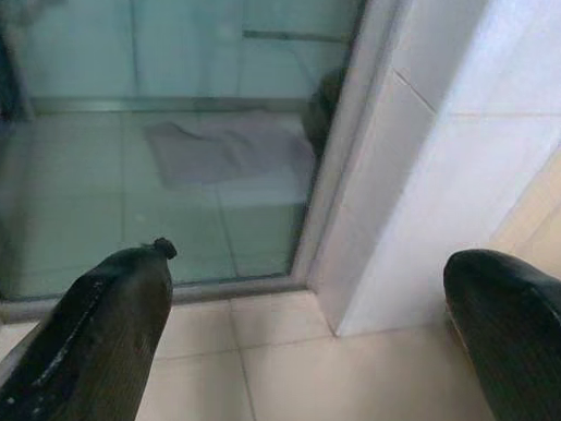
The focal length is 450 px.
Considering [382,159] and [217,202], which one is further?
[217,202]

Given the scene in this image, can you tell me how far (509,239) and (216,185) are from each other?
1.816 ft

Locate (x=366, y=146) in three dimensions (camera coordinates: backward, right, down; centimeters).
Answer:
(-75.6, 14.5, -10.7)

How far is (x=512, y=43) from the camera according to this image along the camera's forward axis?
50.1 cm

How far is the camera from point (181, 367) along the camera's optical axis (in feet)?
2.736

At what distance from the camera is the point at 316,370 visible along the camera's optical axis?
0.863 m

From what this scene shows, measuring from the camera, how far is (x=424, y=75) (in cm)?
59.9

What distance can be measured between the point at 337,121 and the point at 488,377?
28.20 inches

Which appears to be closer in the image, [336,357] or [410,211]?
[410,211]

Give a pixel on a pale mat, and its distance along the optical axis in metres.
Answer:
(229,153), 0.840 metres

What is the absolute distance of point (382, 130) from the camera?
709 mm

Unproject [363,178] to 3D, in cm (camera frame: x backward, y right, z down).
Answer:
(-79.3, 14.6, -5.7)

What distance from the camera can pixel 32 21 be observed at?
60.6 cm

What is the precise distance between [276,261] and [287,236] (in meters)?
0.076

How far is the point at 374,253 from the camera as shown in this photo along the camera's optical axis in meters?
0.808

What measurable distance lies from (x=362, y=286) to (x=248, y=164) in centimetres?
32.6

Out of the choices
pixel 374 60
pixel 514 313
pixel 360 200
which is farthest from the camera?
pixel 360 200

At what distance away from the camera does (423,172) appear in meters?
0.641
